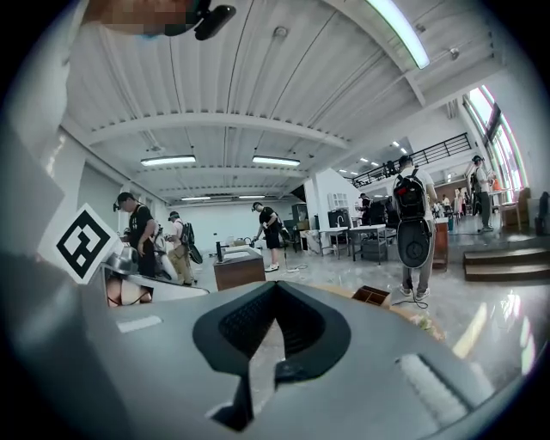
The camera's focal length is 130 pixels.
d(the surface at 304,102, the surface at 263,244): 5.29 metres
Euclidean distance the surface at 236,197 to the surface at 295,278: 3.85 metres
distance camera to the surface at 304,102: 1.63 metres
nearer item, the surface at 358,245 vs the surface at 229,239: The surface at 358,245
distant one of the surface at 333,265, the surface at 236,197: The surface at 236,197
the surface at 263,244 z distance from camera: 5.83 metres
